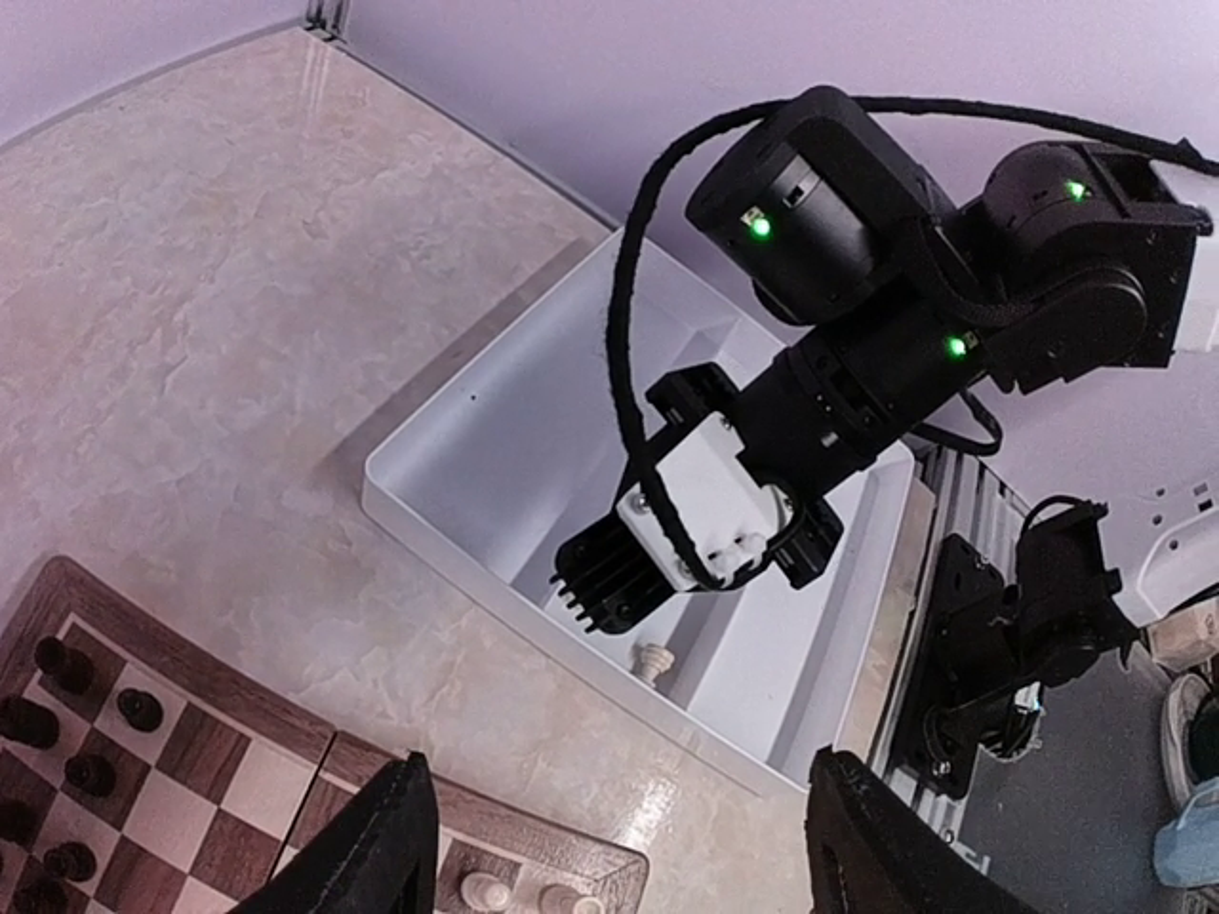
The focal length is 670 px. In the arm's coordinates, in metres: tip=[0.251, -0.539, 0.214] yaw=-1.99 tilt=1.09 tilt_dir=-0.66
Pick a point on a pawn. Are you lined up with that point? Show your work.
Pawn: at (141, 709)
Where the gripper would land if lowered straight down: (425, 825)
Error right in the picture ~ -0.117 m
Error up in the picture ~ 0.024 m
Picture right, in the arm's axes = (cos(yaw), sin(yaw)) = (cos(-1.99), sin(-1.99)) = (-0.407, -0.913)
Picture up, in the arm's axes = (-sin(yaw), cos(yaw)) = (0.913, -0.407)
Move = error right * picture right + error up * picture up = -0.117 * (-0.407, -0.913) + 0.024 * (0.913, -0.407) = (0.070, 0.097) m
Target = tip + move = (0.251, -0.539) + (0.070, 0.097) = (0.321, -0.442) m
Distance to move = sqrt(0.070**2 + 0.097**2) = 0.120 m
Lined up (within 0.02 m)? 0.120 >= 0.02, so no
